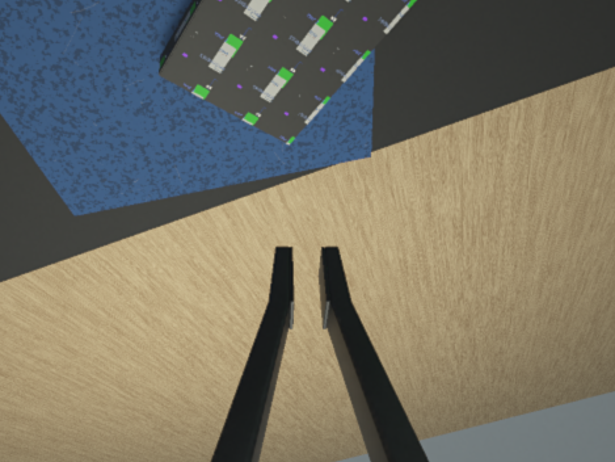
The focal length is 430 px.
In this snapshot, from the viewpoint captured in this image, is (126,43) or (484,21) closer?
(126,43)

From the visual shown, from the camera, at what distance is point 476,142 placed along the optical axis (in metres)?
1.448

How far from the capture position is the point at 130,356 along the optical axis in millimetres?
2086

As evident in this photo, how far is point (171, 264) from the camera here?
5.325 feet

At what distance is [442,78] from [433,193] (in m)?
1.219

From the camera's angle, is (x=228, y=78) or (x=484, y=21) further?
(x=484, y=21)

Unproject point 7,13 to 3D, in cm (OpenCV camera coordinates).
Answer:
(-22.4, -16.2, 30.4)

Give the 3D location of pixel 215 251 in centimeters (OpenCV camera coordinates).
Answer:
(-34.6, 7.5, 161.4)

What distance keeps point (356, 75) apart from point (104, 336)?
1893 mm

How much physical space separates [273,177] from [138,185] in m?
0.146

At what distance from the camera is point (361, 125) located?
1.468ft

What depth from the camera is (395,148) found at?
1401 millimetres

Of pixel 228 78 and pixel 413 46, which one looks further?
pixel 413 46

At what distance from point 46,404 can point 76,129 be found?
2.503m

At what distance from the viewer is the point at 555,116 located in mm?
1427

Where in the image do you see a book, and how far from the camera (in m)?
(299,5), 0.313 m

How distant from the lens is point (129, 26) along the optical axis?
32.9 centimetres

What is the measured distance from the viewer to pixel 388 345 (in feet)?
8.256
